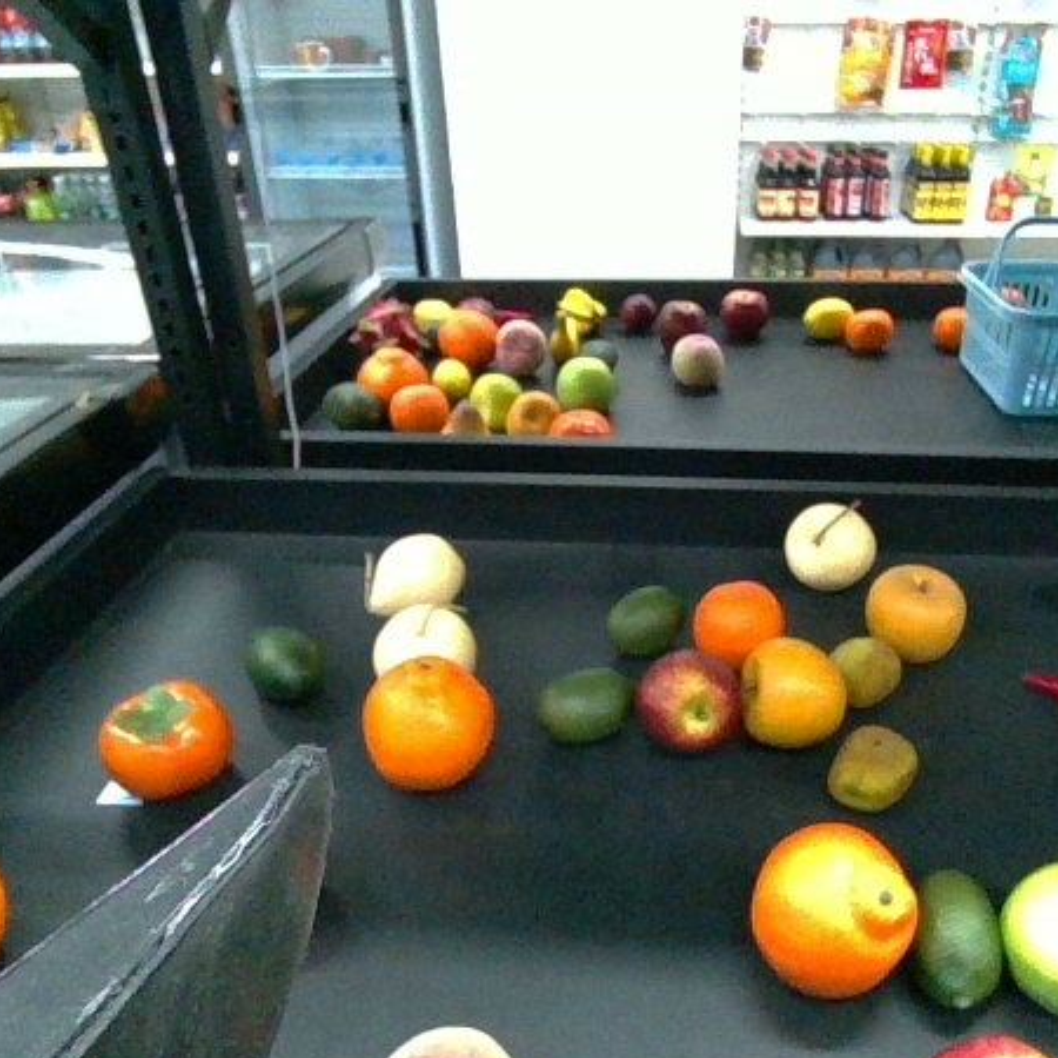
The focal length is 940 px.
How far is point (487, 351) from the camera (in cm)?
162.0
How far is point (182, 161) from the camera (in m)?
0.898
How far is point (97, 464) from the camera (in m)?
1.003
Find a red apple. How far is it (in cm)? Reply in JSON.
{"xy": [687, 694], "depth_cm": 71.7}
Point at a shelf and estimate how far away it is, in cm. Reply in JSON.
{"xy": [584, 882], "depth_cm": 63.3}
